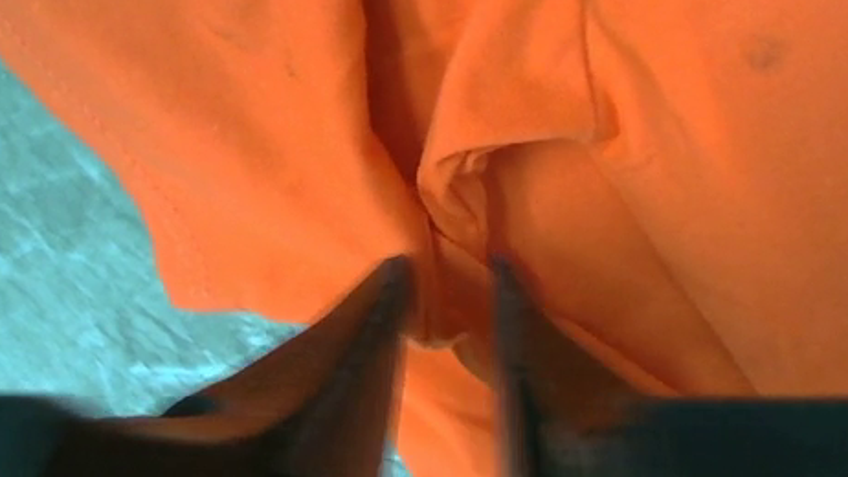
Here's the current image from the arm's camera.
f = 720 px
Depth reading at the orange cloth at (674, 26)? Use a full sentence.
The orange cloth sits 13.9cm from the camera.
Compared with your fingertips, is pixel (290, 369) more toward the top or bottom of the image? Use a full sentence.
Pixel (290, 369) is closer to the bottom edge than the fingertips.
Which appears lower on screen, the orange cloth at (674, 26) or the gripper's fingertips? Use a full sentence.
In the photo, the gripper's fingertips appear lower than the orange cloth at (674, 26).
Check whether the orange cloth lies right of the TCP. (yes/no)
Yes
